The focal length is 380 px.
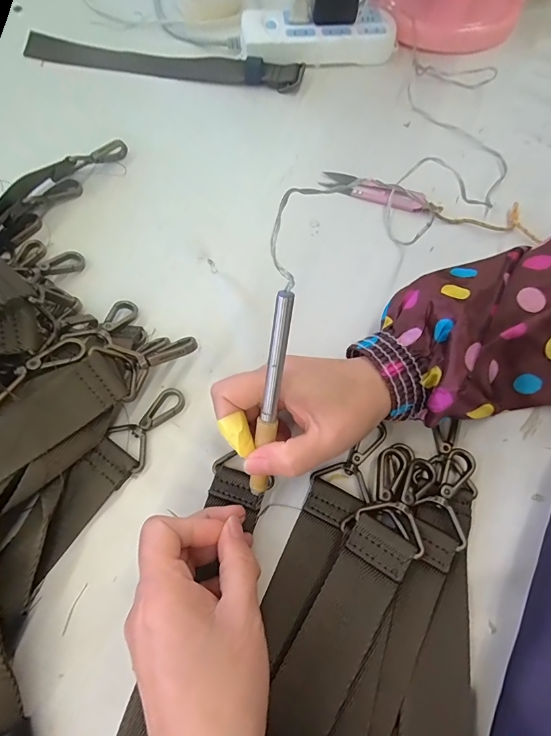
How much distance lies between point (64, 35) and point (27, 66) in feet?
0.23

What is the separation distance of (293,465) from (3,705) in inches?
7.59

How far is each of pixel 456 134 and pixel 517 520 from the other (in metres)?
0.39

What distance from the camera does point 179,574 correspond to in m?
0.18

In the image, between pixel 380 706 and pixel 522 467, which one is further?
pixel 522 467

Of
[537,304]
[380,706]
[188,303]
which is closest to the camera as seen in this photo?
[380,706]

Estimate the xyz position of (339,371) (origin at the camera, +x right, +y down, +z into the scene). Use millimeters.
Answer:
(38, 2, 227)

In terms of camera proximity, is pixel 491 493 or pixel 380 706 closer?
pixel 380 706

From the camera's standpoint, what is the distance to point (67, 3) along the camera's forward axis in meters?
0.51

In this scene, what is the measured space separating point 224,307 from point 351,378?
0.14 meters

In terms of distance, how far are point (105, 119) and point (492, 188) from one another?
0.41 m

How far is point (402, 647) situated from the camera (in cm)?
21.3

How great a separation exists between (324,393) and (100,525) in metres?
0.17

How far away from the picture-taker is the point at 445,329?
22.7 cm

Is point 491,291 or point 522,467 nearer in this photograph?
point 491,291

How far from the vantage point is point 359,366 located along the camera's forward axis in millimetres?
238

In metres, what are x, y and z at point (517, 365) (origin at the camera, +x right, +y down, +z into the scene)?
(0.164, -0.002, 0.257)

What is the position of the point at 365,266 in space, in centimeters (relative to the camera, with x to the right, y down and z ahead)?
(8.3, -9.4, 35.2)

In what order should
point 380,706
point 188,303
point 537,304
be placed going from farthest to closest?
point 188,303 → point 537,304 → point 380,706

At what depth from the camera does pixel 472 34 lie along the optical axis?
45.9 centimetres

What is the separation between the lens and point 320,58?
1.507ft

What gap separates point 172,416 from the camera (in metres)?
0.28

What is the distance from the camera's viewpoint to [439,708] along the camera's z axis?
0.20 m
